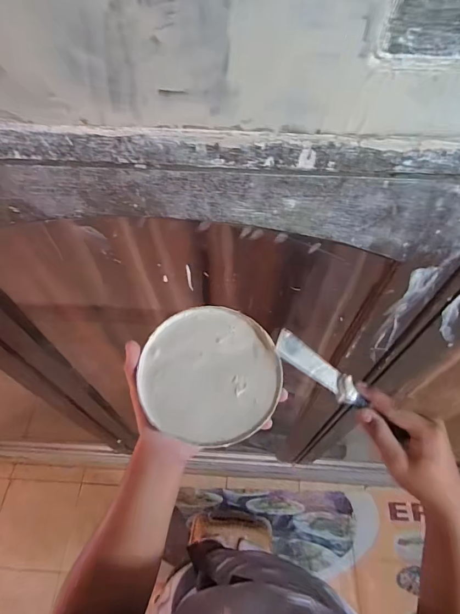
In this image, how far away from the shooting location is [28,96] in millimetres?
289

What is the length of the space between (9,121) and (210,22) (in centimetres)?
19.0

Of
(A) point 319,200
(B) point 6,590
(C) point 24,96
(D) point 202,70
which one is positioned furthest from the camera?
(B) point 6,590

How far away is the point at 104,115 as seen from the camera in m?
0.296

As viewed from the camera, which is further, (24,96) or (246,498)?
(246,498)

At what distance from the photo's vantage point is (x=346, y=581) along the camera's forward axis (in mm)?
1701

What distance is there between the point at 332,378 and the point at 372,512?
1.709 m

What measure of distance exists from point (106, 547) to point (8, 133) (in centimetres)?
42.3

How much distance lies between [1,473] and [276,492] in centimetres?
138.2

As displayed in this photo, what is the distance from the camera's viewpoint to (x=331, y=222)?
39.9cm

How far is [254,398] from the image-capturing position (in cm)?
38.9

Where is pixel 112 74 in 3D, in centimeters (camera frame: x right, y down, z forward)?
(-8.7, -17.1, 27.0)

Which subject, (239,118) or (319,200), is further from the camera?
(319,200)

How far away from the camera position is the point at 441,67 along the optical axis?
0.836ft

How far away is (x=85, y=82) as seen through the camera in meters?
0.274

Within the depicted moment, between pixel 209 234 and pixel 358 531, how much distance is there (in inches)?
67.17

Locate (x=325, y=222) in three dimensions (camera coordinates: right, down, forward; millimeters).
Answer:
(104, -92, 399)

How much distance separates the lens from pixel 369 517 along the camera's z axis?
69.85 inches

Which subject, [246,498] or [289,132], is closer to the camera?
[289,132]

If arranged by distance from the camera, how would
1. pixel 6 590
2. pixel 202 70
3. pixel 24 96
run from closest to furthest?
pixel 202 70, pixel 24 96, pixel 6 590

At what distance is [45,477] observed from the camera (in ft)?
6.237

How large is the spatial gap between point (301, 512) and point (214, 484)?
455 millimetres

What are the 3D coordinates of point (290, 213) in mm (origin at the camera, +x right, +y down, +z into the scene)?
(65, -100, 392)
